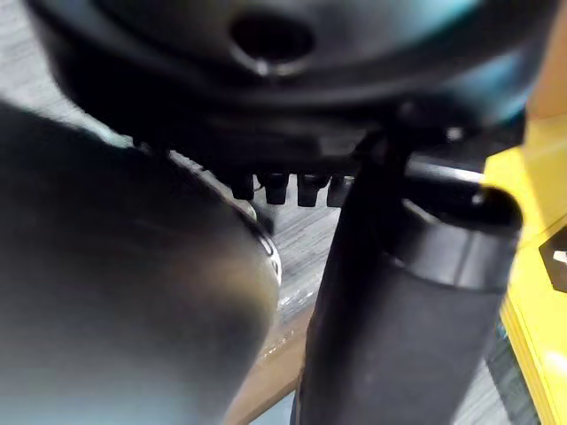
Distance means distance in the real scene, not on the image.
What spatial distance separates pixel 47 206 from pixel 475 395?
3.957 feet

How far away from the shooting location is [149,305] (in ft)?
0.221

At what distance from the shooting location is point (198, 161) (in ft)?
0.245

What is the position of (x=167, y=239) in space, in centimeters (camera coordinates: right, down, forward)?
(-3.7, 0.3, 7.7)

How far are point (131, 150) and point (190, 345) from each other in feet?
0.202

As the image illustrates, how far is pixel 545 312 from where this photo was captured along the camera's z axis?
62.3 cm

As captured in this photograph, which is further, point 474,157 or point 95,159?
point 95,159

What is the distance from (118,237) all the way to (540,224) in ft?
2.568

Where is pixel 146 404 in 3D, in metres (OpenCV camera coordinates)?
(-0.035, 0.041, 0.061)

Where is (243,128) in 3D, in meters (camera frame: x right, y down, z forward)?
(-0.011, -0.021, 0.056)

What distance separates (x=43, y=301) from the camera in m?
0.076

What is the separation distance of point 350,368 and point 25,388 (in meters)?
0.065

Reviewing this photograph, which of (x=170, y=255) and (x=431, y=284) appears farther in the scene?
(x=170, y=255)

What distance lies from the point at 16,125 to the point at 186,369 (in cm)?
7.3

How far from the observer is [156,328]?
6.7 cm

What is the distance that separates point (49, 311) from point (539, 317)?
0.862m

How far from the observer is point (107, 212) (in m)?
0.069

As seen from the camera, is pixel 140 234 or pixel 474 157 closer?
pixel 474 157

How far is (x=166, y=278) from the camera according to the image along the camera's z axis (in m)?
0.072

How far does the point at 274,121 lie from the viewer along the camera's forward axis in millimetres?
53

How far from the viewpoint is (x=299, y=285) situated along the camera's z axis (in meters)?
0.702
